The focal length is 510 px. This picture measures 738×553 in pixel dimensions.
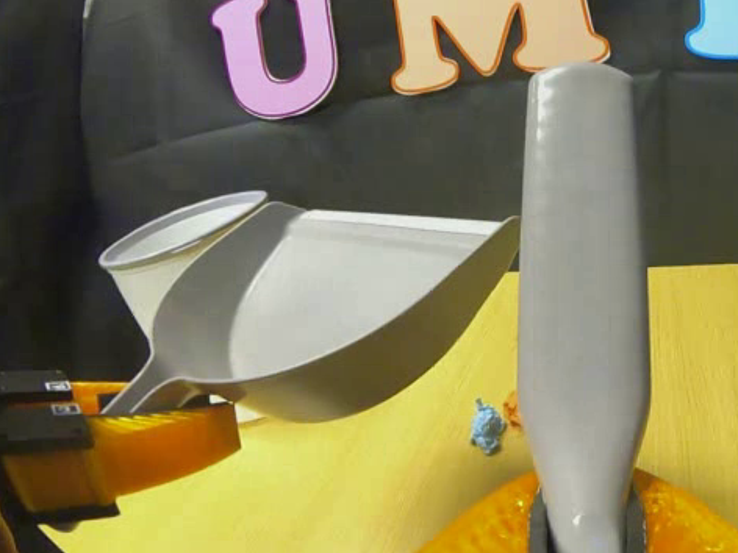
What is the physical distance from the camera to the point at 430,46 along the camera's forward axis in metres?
0.678

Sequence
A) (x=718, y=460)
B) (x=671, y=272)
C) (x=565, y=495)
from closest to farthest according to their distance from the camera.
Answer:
(x=565, y=495) < (x=718, y=460) < (x=671, y=272)

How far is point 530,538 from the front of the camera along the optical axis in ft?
0.310

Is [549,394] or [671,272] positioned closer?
[549,394]

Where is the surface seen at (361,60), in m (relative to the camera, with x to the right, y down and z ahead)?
(-0.039, -0.376, 0.730)

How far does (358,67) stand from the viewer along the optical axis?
736 mm

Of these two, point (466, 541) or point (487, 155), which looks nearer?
point (466, 541)

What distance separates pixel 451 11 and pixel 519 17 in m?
0.105

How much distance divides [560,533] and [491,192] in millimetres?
689

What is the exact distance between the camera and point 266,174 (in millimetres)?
878

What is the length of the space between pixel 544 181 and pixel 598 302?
0.037 m

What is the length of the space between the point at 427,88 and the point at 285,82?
0.258 metres

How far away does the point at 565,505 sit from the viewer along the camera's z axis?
9.7cm

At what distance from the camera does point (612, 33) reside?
560 mm

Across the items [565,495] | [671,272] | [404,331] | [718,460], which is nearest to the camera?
[565,495]

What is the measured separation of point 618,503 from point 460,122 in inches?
27.39

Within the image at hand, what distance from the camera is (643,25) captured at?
53.6 cm

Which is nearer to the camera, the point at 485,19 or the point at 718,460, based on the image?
the point at 718,460

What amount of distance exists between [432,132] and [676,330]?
0.478 m

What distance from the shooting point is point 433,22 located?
66.2 centimetres

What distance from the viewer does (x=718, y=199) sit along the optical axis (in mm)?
585

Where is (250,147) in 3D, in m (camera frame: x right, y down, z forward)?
(-0.230, -0.250, 0.870)

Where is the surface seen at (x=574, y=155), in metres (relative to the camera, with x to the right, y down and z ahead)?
(0.051, -0.036, 0.116)
